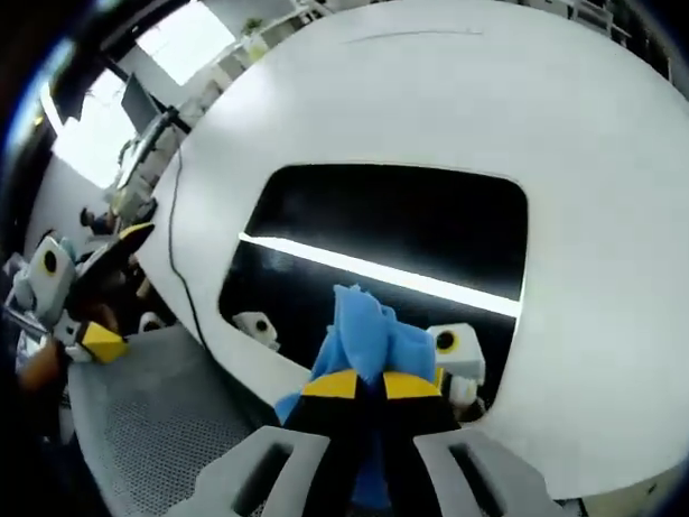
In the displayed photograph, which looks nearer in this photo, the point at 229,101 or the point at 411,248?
the point at 411,248

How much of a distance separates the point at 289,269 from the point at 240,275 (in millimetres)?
57

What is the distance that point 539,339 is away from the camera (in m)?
0.095

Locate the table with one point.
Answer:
(616, 193)

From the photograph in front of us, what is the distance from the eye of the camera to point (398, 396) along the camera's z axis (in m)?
0.078

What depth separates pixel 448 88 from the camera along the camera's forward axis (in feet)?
0.608

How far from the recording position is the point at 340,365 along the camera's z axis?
0.354 ft

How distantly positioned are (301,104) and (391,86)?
12.7cm

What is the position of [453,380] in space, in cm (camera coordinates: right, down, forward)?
(5.9, 6.7, 10.7)

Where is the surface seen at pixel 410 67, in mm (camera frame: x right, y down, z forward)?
(80, -247, 223)

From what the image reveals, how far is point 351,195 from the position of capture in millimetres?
176

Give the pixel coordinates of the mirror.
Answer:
[403, 232]

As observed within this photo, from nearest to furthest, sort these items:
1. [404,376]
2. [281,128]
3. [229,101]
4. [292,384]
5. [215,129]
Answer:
[404,376] < [292,384] < [281,128] < [215,129] < [229,101]

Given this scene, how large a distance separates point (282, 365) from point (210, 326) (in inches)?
3.96

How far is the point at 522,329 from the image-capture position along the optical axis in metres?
0.102

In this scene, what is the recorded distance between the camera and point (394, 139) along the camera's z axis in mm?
184

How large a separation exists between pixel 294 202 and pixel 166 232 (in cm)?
30.0

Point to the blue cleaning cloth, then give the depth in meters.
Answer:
(368, 338), 0.106 meters

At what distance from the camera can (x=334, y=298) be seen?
0.501 ft

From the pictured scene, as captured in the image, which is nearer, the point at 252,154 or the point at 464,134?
the point at 464,134
